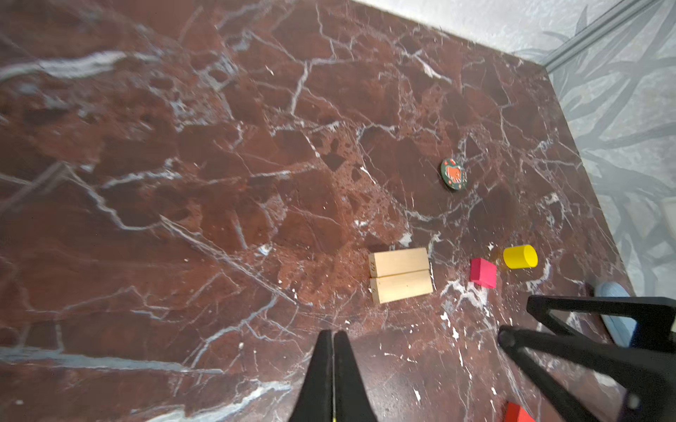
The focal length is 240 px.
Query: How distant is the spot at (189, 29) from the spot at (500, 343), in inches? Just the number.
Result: 16.0
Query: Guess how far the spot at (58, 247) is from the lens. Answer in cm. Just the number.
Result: 17.7
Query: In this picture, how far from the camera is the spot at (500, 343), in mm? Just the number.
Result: 173
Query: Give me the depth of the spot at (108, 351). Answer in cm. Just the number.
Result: 17.4
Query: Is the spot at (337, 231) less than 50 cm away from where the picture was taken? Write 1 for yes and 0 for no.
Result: 1
